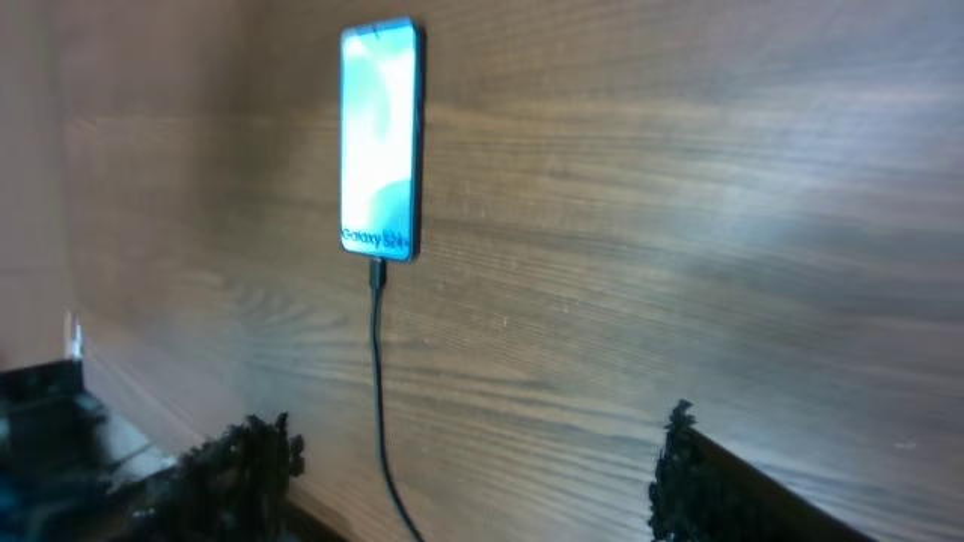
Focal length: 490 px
(1) My fingers vs the phone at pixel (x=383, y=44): how far apart, left to right? Answer in centimeters.
Solution: My estimate is 6.7 cm to the left.
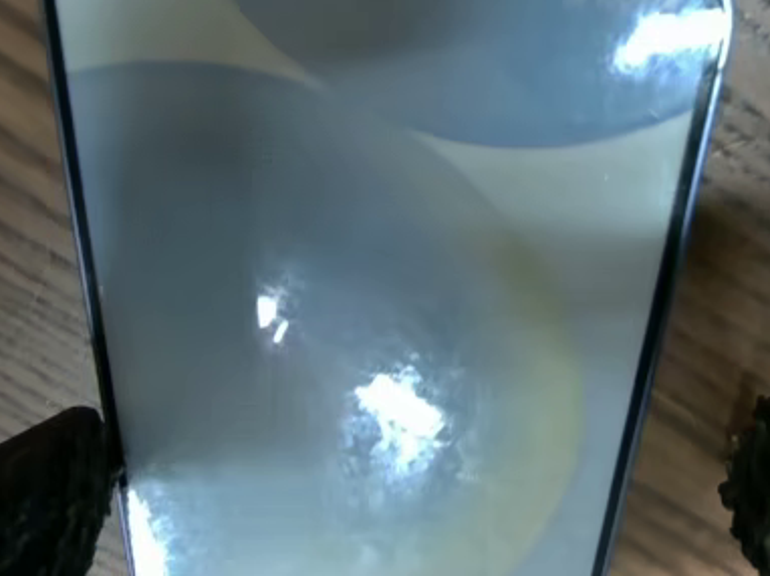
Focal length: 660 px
(2) My fingers vs the phone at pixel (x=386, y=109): how far apart, left to right? Answer in centimeters.
Solution: My estimate is 0.5 cm to the left.
